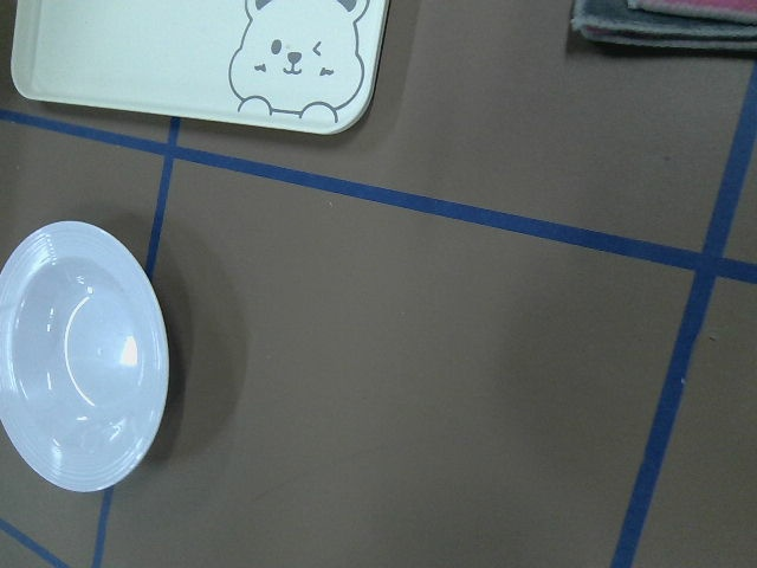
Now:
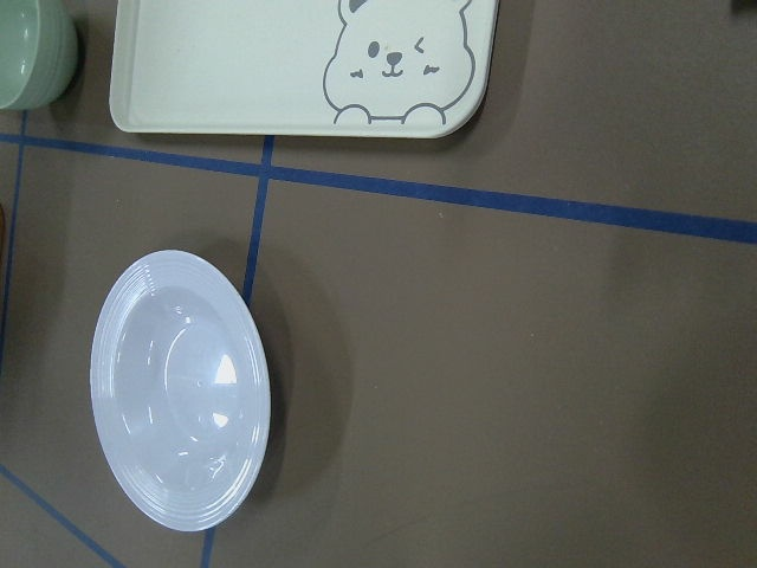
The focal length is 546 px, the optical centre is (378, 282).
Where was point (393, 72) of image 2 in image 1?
[293, 70]
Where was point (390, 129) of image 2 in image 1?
[289, 122]
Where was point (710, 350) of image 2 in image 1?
[536, 329]
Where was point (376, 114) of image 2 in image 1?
[277, 107]
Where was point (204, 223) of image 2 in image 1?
[108, 196]
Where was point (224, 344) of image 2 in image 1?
[125, 315]
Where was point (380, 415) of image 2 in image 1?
[270, 382]
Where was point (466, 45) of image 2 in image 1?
[357, 54]
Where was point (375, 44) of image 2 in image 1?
[278, 42]
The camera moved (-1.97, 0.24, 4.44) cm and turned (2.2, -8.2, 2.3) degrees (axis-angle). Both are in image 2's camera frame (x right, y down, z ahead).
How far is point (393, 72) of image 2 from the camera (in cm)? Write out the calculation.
Match in image 1: (293, 70)
Lens distortion: small
Corrected for the turn = (293, 70) rotated by (-2.2, 8.2, -2.3) degrees = (365, 98)
Disparity in x = 365 − 393 = -28 px
Pixels from centre = 365 − 378 = -13 px
Depth = (focal length × move right − pixels from centre × move ahead) / disparity = (546 × (-1.97) − (-13) × 4.44) / (-28) = (-1075.62 − (-57.72)) / (-28) = -1017.9 / (-28) = 36.4 cm
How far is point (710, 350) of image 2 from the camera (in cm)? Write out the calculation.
Match in image 1: (536, 329)
Lens distortion: small
Corrected for the turn = (536, 329) rotated by (-2.2, 8.2, -2.3) degrees = (628, 345)
Disparity in x = 628 − 710 = -82 px
Pixels from centre = 628 − 378 = 250 px
Depth = (focal length × move right − pixels from centre × move ahead) / disparity = (546 × (-1.97) − 250 × 4.44) / (-82) = (-1075.62 − 1110) / (-82) = -2185.62 / (-82) = 26.7 cm
